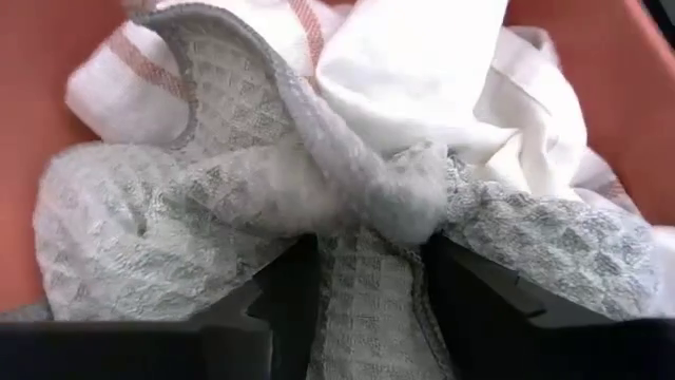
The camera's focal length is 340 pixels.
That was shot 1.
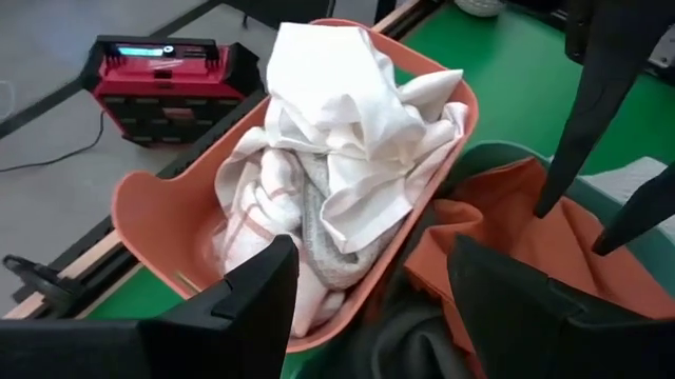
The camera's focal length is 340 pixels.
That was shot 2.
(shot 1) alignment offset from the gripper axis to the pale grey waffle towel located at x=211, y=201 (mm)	45 to the left; 21 up
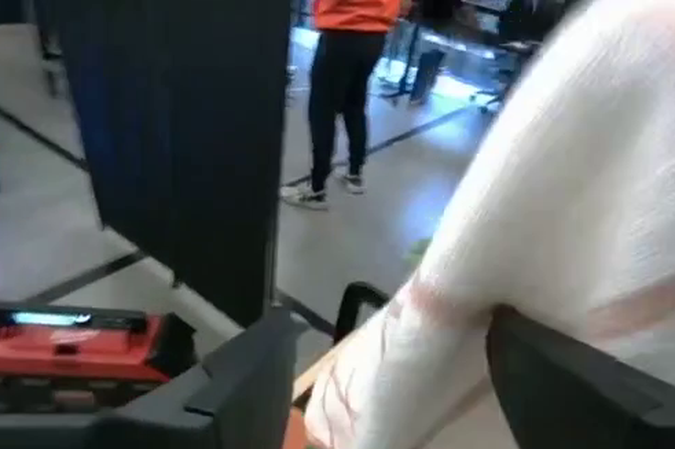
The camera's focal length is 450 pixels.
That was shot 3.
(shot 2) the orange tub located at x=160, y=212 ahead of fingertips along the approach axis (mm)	155
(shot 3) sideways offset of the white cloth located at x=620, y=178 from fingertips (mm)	45 to the right
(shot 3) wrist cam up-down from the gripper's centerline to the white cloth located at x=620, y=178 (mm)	39 up
